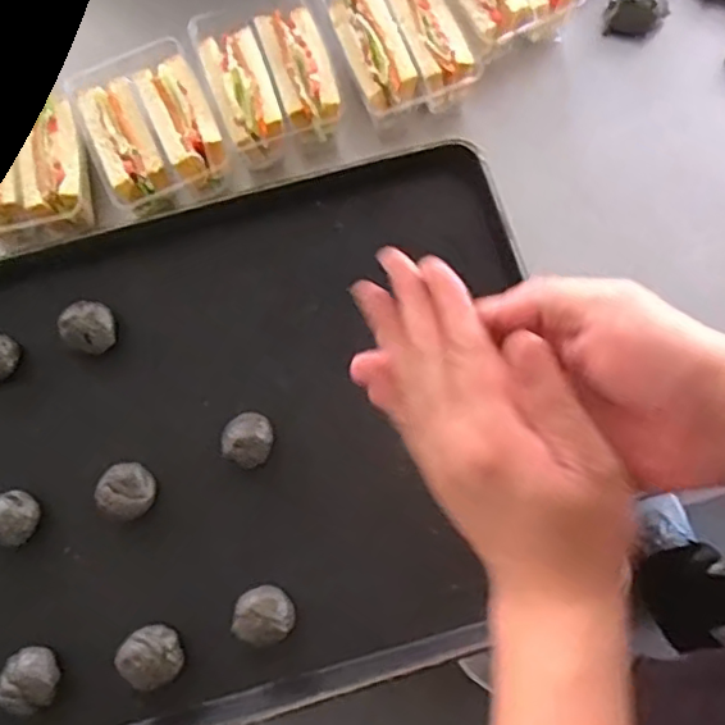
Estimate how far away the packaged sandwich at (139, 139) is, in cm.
65.3
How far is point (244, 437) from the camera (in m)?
0.590
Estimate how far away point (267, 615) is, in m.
0.557
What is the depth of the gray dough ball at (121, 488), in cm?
60.0
